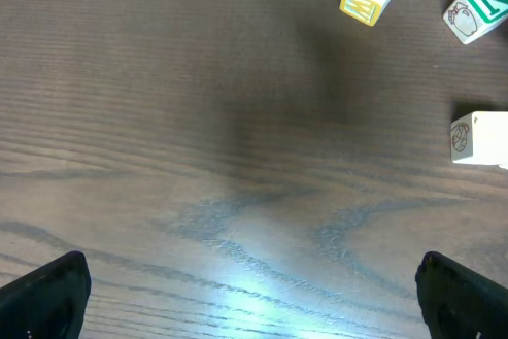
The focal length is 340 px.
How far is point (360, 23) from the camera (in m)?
0.259
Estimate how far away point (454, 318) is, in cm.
7.6
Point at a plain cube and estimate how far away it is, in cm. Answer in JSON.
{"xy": [486, 132], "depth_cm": 20.7}
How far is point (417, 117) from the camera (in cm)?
24.4
